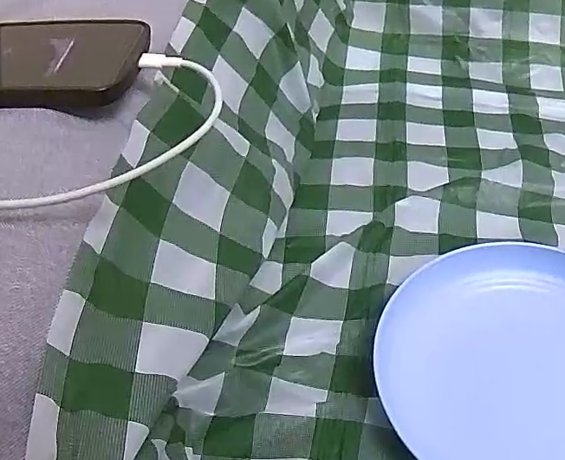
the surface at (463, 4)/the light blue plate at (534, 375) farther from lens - the surface at (463, 4)
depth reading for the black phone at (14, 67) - 32.5 centimetres
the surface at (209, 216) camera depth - 36.0 centimetres
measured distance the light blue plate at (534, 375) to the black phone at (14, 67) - 34.8 centimetres
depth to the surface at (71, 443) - 21.3 centimetres
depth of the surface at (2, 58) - 33.2 centimetres
